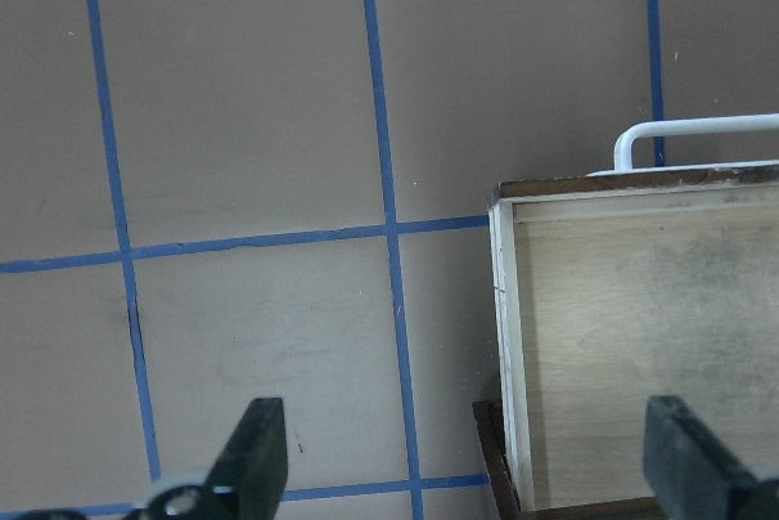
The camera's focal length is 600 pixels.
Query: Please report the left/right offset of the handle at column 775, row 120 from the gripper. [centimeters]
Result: Right: 20.6 centimeters
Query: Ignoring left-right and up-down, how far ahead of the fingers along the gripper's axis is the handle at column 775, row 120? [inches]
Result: Around 9.6 inches
